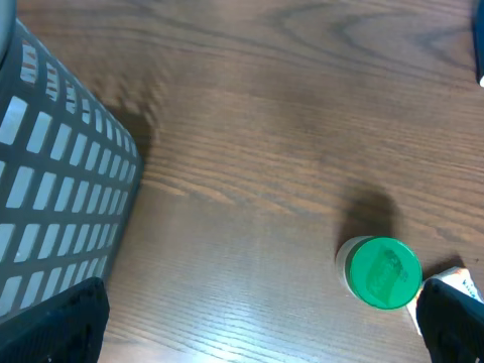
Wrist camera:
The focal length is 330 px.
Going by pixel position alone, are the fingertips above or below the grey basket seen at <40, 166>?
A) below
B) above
A
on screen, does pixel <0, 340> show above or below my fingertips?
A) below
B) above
A
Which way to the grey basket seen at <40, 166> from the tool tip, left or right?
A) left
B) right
A
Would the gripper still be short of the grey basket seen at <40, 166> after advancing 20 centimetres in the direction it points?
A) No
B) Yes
A
